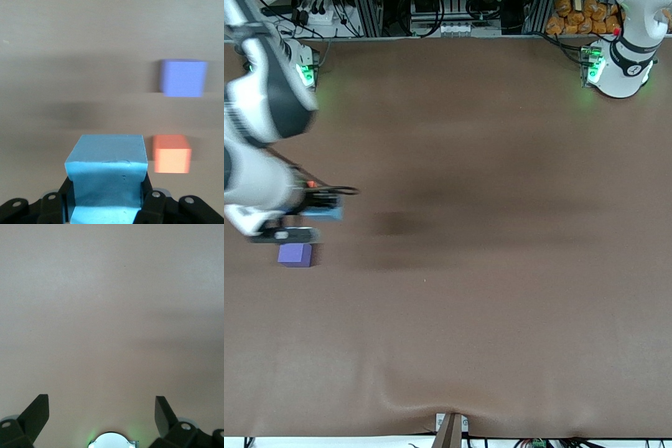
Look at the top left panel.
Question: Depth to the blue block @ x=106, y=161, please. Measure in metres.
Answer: Roughly 0.140m

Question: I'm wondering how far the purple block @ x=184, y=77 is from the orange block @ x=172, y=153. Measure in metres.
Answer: Roughly 0.154m

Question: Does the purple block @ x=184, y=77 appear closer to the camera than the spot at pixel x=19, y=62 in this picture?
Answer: Yes

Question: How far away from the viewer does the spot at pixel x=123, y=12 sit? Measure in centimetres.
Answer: Roughly 32.8cm

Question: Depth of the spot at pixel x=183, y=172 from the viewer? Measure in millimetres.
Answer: Roughly 375mm

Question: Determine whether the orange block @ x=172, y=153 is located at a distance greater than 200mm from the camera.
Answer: Yes

